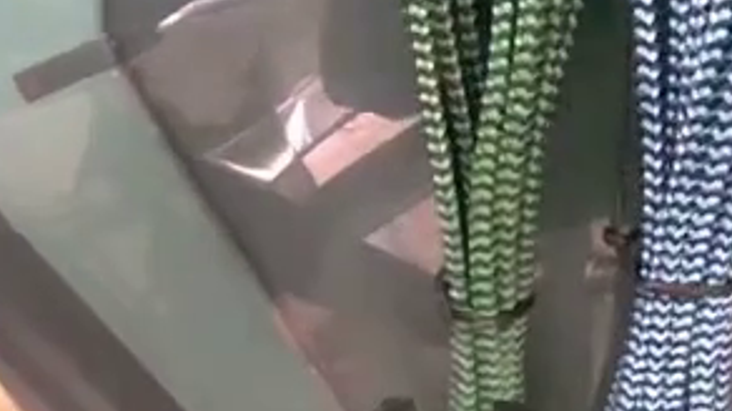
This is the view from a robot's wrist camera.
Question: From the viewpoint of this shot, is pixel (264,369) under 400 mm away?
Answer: yes

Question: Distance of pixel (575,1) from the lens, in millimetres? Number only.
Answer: 113

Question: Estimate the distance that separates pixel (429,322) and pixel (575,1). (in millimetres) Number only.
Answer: 69

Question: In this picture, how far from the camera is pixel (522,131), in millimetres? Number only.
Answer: 116

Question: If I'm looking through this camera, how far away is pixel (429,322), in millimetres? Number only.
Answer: 157

